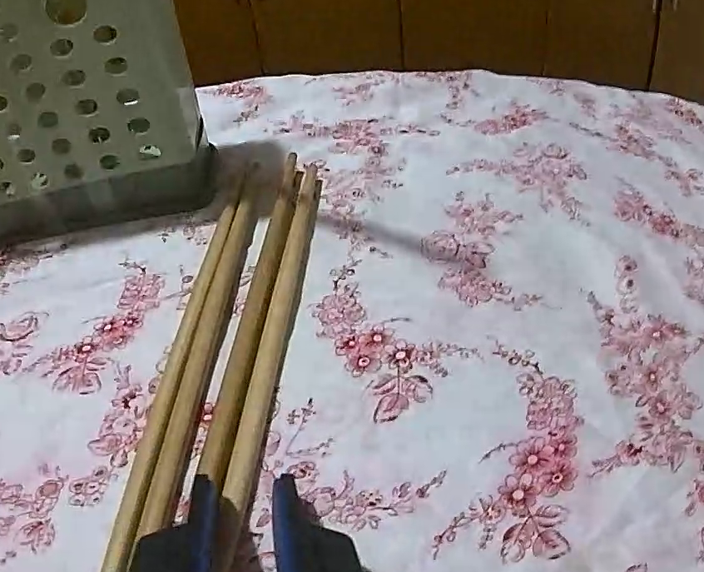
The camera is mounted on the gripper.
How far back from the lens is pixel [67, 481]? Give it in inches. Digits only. 5.0
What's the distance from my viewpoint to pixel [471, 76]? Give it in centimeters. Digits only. 32.5
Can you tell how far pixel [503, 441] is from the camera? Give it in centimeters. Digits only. 13.9
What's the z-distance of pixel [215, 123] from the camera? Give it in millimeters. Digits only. 281
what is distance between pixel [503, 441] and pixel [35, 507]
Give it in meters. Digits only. 0.142
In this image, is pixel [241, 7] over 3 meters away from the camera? no
